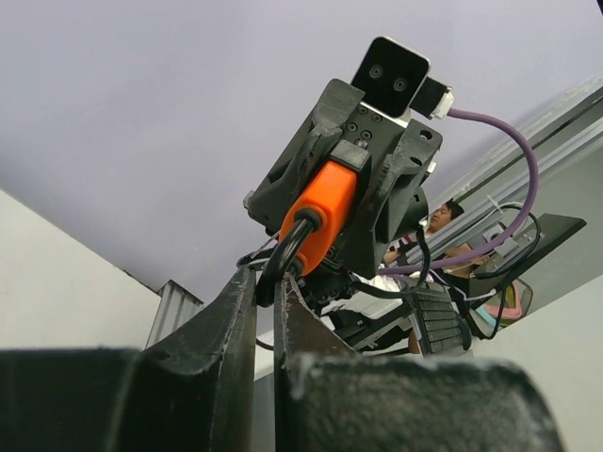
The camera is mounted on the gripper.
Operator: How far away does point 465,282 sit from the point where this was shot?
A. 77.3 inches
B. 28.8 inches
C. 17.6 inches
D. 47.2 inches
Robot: B
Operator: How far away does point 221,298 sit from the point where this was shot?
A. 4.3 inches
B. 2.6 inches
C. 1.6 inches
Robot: A
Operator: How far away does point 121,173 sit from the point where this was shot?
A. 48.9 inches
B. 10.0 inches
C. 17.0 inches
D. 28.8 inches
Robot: D
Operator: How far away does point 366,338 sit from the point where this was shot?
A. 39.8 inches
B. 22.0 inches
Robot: B
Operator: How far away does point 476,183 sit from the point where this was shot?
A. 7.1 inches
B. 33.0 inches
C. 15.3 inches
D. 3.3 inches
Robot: B
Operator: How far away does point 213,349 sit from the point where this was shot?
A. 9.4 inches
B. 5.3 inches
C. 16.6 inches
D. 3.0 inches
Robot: D
